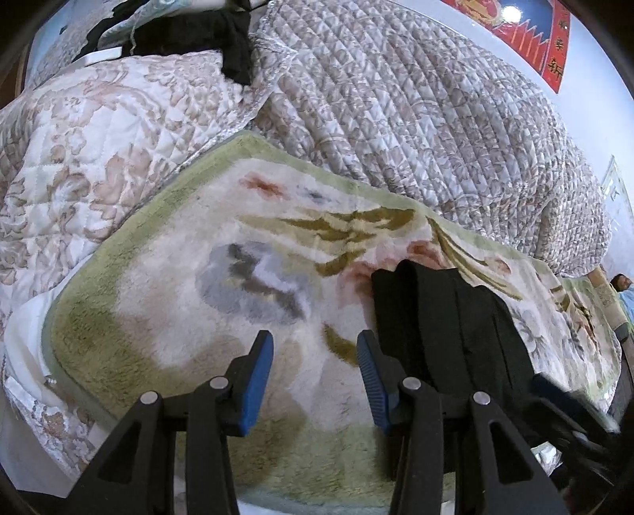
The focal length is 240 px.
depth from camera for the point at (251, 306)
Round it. 17 cm
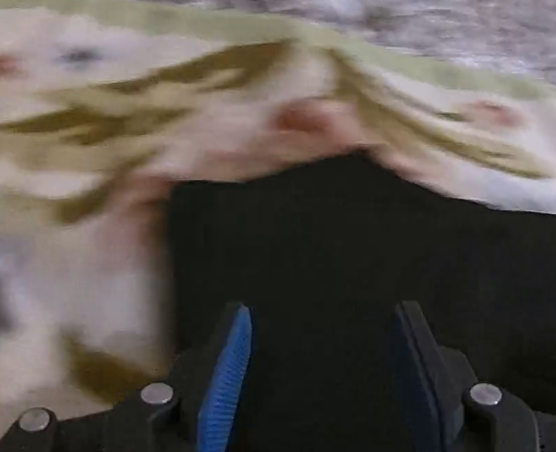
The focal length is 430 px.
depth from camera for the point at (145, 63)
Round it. 29 cm
